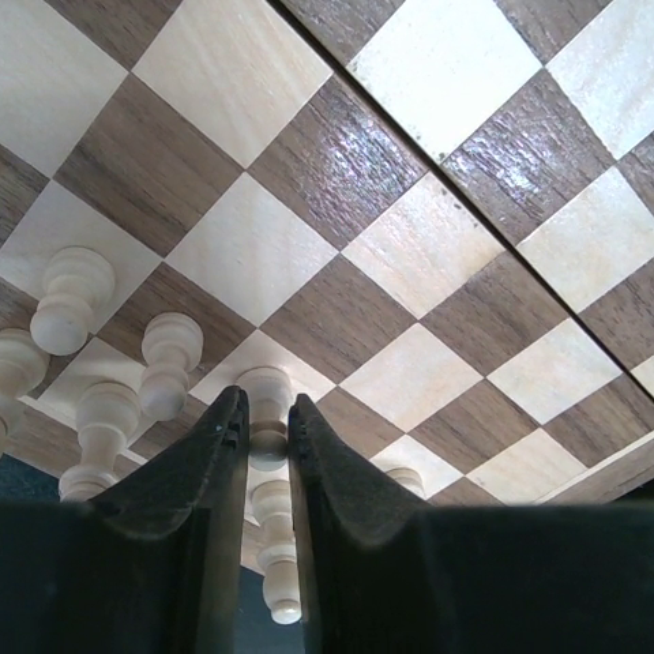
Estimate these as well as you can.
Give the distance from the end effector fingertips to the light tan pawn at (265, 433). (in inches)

0.3

